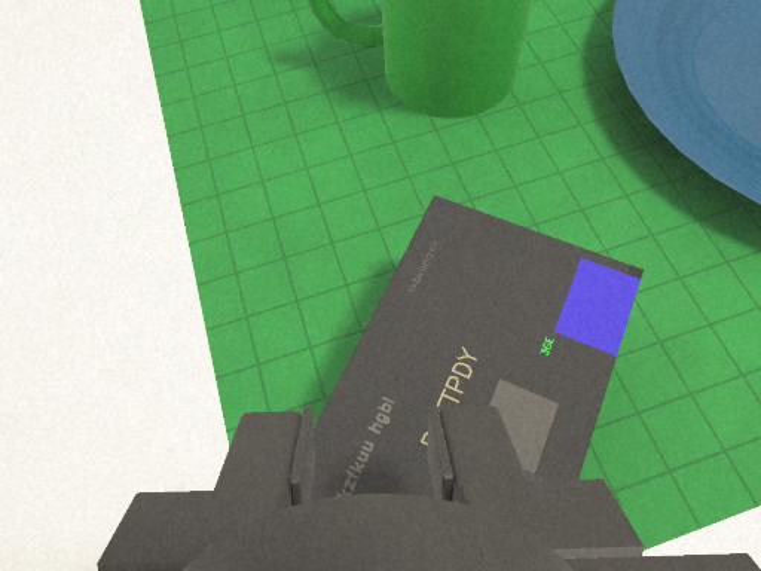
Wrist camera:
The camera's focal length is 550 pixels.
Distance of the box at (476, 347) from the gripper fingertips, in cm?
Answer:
~6.5 centimetres
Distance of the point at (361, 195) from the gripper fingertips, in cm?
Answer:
~16.4 centimetres
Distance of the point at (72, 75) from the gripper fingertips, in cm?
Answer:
~30.1 centimetres
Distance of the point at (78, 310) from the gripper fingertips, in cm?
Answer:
~18.7 centimetres
